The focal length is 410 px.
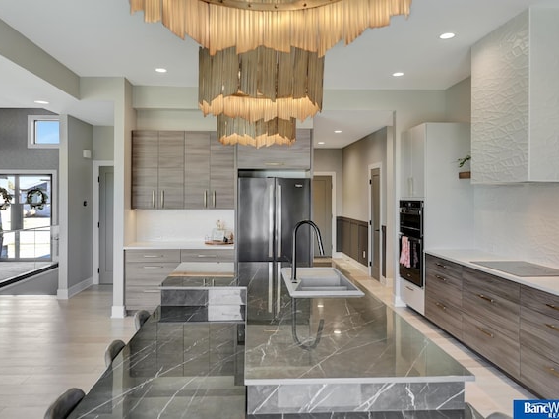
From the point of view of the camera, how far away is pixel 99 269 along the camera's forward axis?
697 cm

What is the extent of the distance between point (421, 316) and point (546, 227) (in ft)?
6.47

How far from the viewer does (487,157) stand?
376 cm

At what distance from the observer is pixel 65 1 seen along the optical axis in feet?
10.2

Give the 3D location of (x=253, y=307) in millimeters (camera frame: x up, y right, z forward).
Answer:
(-486, -130, 2039)

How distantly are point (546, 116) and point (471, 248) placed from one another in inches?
78.2

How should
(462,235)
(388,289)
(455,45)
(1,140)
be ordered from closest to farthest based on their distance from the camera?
(455,45) < (462,235) < (388,289) < (1,140)

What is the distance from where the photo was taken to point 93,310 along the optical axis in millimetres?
5327

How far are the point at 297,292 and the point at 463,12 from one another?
267cm

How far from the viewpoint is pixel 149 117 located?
220 inches

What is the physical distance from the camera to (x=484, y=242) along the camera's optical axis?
4.61 metres

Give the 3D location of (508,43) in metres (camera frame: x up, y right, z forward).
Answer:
(1.38, 1.91, 3.47)

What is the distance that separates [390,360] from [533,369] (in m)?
2.15

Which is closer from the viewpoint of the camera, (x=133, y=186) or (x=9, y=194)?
(x=133, y=186)

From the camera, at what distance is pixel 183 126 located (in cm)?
564

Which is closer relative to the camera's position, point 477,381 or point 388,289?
point 477,381

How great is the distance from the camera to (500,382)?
3.23 m

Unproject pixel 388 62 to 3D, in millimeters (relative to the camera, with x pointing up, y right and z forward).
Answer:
(1599, 1180, 4500)

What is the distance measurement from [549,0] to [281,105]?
2.29m

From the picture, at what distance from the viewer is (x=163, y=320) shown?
2357 mm

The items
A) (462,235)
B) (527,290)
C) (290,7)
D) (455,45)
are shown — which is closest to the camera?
(290,7)

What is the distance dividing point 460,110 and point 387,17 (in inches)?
168

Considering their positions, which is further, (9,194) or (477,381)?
(9,194)
